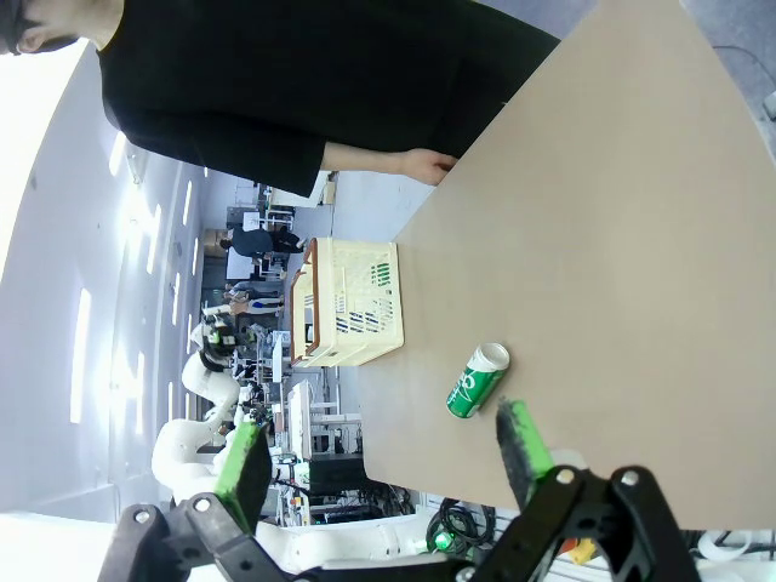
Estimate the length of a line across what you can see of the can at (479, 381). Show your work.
Physical span ≈ 4.9 cm
Edge pixels: (463, 371), (492, 389)
Apparent span = √((492 − 463)² + (389 − 371)²) = 34 px
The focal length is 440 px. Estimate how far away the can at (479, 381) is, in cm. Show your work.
Depth = focal length × physical span / apparent span = 440 × 4.9 / 34 = 63.4 cm
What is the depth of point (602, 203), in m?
0.447
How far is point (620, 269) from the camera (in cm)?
42.5
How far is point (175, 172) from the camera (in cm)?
472.6
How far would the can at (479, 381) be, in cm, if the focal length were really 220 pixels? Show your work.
Depth = focal length × physical span / apparent span = 220 × 4.9 / 34 = 31.7 cm
